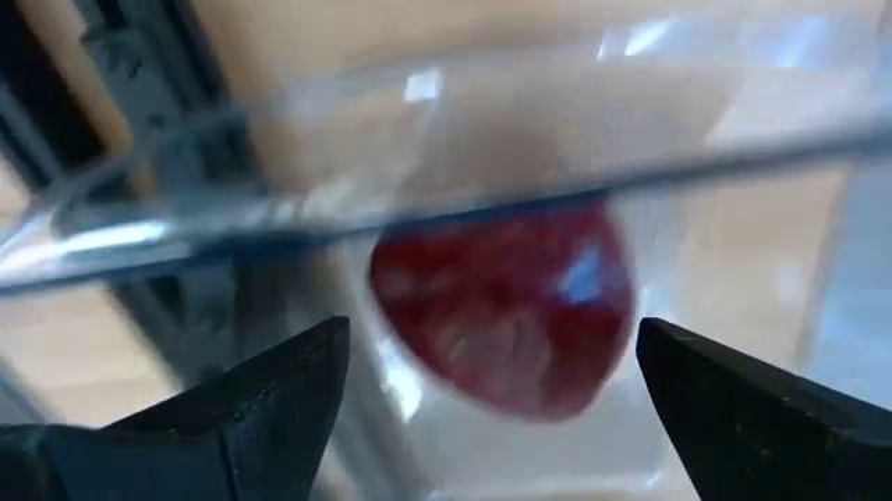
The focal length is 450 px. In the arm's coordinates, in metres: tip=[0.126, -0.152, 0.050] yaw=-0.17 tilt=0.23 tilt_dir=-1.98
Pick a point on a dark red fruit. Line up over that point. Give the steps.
Dark red fruit: pixel (531, 269)
Where the gripper would land: (489, 261)
Offset right in the image ≈ 0.013 m
Offset up in the image ≈ -0.002 m
Image right, in the arm's axes = (cos(yaw), sin(yaw)) = (cos(-0.17), sin(-0.17)) = (0.986, -0.169)
Image up, in the arm's axes = (-sin(yaw), cos(yaw)) = (0.169, 0.986)
Move = offset right × image right + offset up × image up = 0.013 × (0.986, -0.169) + (-0.002) × (0.169, 0.986) = (0.012, -0.004) m
Goal = tip + move = (0.126, -0.152) + (0.012, -0.004) = (0.138, -0.156) m
Distance to move = √(0.012² + (-0.004)²) = 0.013 m
Lined up to begin with (within 0.02 m)? 0.013 < 0.02, so yes
